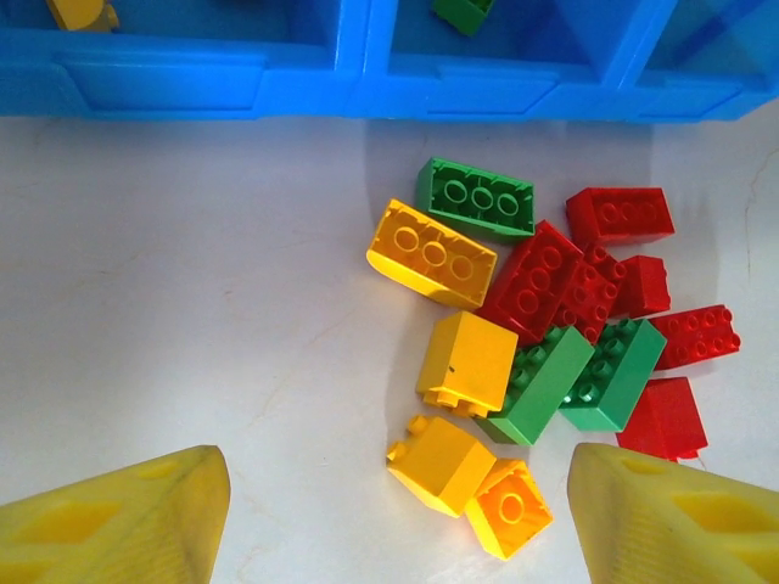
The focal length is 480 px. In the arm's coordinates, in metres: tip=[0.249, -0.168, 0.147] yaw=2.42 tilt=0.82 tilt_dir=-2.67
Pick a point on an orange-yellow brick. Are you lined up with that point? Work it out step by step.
Orange-yellow brick: pixel (415, 250)
Going straight down, the gripper lands at: (289, 452)
Error right in the picture ~ 0.053 m
Error up in the picture ~ 0.094 m
Picture right, in the arm's axes = (cos(yaw), sin(yaw)) = (cos(2.42), sin(2.42)) = (-0.751, 0.661)
Picture up, in the arm's axes = (-sin(yaw), cos(yaw)) = (-0.661, -0.751)
Move = error right * picture right + error up * picture up = 0.053 * (-0.751, 0.661) + 0.094 * (-0.661, -0.751) = (-0.102, -0.036) m
Target = tip + move = (0.249, -0.168) + (-0.102, -0.036) = (0.147, -0.204) m
Distance to move = sqrt((-0.102)**2 + (-0.036)**2) = 0.108 m
Lined up (within 0.02 m)? 0.108 >= 0.02, so no
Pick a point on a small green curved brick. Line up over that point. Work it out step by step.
Small green curved brick: pixel (488, 206)
Going straight down, the gripper lands at: (289, 452)
Error right in the picture ~ 0.095 m
Error up in the picture ~ 0.125 m
Picture right, in the arm's axes = (cos(yaw), sin(yaw)) = (cos(2.42), sin(2.42)) = (-0.751, 0.661)
Picture up, in the arm's axes = (-sin(yaw), cos(yaw)) = (-0.661, -0.751)
Move = error right * picture right + error up * picture up = 0.095 * (-0.751, 0.661) + 0.125 * (-0.661, -0.751) = (-0.154, -0.031) m
Target = tip + move = (0.249, -0.168) + (-0.154, -0.031) = (0.095, -0.199) m
Distance to move = sqrt((-0.154)**2 + (-0.031)**2) = 0.157 m
Lined up already (within 0.02 m)? 0.157 >= 0.02, so no
